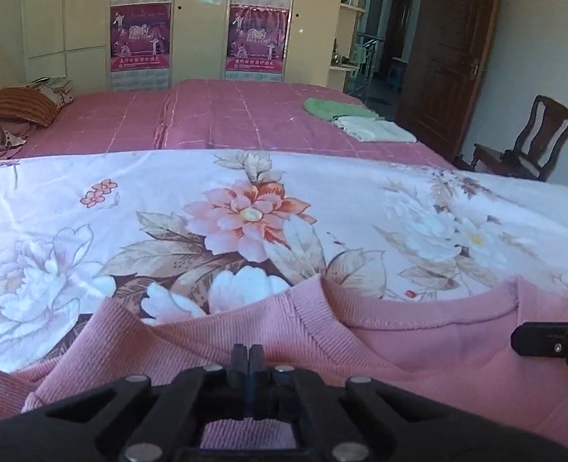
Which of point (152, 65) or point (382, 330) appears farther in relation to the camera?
point (152, 65)

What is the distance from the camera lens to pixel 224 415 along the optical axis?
0.099m

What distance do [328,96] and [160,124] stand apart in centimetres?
88.7

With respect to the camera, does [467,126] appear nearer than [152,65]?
No

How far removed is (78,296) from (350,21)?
2.898 metres

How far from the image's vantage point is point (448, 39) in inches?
99.95

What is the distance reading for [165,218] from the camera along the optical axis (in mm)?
240

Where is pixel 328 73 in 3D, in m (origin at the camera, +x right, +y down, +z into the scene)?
(0.342, -1.154, 2.388)

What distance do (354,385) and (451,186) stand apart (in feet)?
1.058

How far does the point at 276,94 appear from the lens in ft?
5.170

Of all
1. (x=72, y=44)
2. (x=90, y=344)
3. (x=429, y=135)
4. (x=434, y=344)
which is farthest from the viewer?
(x=429, y=135)

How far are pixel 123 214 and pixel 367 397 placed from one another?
216 millimetres

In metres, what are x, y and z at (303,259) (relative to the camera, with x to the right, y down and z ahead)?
(0.013, 0.018, 0.228)

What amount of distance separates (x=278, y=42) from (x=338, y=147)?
1.483m

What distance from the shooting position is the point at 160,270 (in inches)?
7.86

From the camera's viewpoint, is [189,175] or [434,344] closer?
[434,344]

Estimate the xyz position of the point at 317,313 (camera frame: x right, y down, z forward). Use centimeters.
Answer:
(1.8, 4.1, 17.5)

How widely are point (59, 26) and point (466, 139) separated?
10.430ft

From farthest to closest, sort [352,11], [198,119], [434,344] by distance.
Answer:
1. [352,11]
2. [198,119]
3. [434,344]

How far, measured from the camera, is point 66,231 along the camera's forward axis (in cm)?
21.3

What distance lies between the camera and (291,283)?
0.685 feet

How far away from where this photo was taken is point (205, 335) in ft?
0.535

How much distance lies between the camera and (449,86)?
104.32 inches
